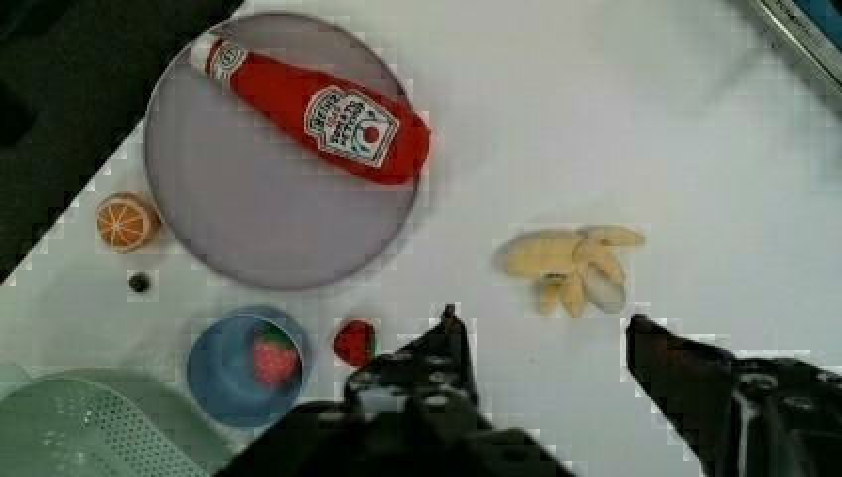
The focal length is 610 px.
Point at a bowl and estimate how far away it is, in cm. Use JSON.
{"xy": [227, 374], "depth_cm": 55.7}
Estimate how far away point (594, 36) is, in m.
0.59
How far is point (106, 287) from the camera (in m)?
0.57
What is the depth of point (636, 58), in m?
0.59
